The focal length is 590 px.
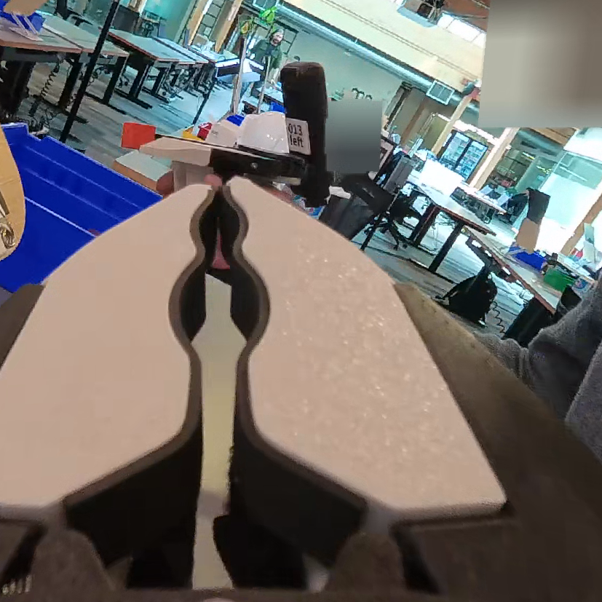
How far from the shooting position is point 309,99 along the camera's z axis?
1.618ft

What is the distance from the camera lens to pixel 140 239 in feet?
0.330

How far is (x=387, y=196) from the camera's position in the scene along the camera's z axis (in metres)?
2.905

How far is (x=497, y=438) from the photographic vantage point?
77mm

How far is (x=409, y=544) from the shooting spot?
0.065 metres

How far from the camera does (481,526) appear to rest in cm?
6.8

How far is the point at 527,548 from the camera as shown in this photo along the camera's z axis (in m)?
0.067

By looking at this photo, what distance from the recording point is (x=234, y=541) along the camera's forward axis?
0.422m
